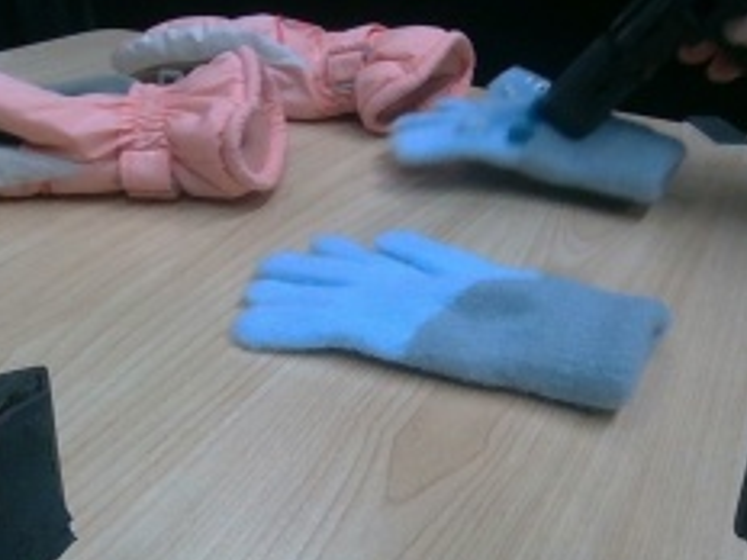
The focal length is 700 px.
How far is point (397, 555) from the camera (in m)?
0.161
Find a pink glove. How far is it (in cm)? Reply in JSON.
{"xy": [191, 136], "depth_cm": 28.5}
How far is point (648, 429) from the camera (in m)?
0.199
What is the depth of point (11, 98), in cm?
29.5
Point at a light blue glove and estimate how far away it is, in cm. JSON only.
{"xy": [623, 162], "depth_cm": 31.3}
